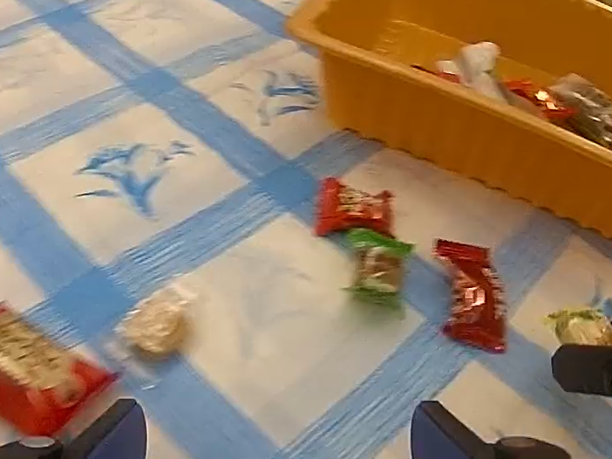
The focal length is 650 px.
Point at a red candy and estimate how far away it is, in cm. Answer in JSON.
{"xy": [343, 208], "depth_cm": 30.4}
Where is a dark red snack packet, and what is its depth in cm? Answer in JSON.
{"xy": [4, 361], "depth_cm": 20.7}
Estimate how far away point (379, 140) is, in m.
0.358
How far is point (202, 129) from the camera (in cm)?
34.8
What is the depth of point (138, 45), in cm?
39.7
